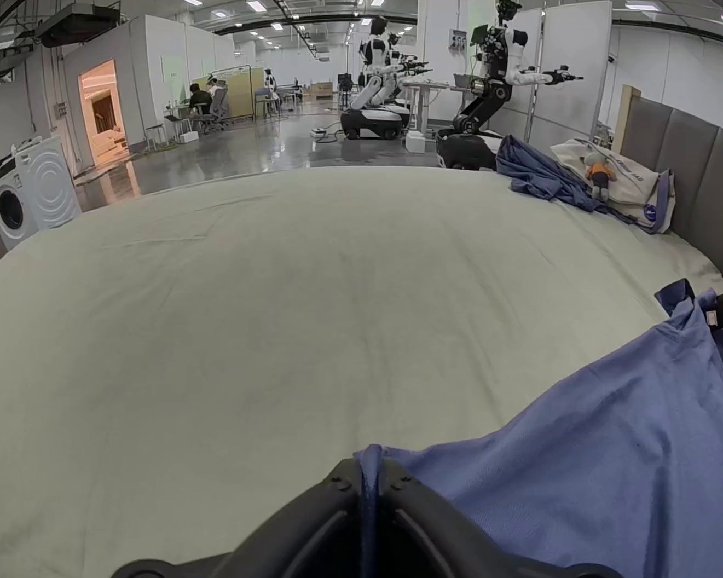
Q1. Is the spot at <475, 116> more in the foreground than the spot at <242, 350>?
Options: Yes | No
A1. No

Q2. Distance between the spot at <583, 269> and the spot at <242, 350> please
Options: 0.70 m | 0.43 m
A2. 0.43 m

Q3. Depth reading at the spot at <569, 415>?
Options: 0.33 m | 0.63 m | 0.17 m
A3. 0.17 m

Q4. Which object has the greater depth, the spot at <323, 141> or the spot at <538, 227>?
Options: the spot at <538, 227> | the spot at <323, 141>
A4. the spot at <323, 141>

